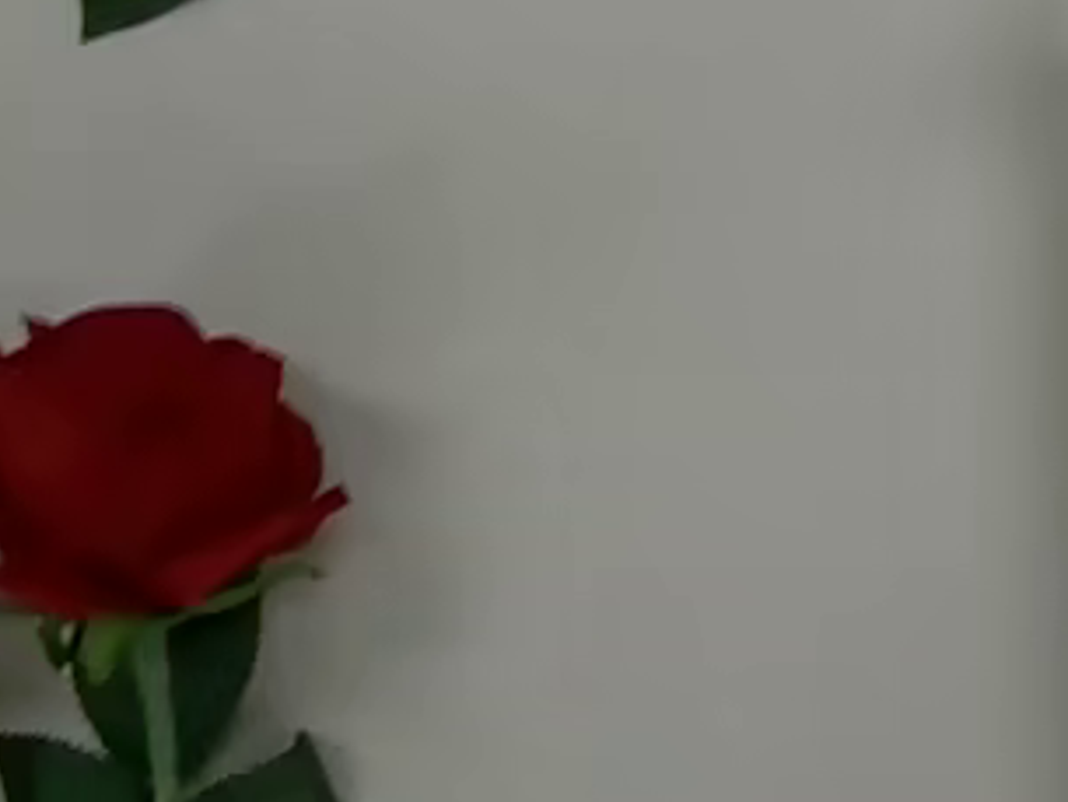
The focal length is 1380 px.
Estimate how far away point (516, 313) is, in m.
0.324
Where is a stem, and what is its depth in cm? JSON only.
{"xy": [148, 653], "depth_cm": 30.2}
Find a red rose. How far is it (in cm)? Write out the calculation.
Location: (103, 457)
Opposite edges: (133, 306), (133, 614)
Span in the image = 614 - 306 = 308 px
True span ≈ 6.3 cm
Distance from the camera = focal length * true span / span in the image = 1380 * 6.3 / 308 = 28.2 cm
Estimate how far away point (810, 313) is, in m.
0.309
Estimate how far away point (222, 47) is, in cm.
34.8
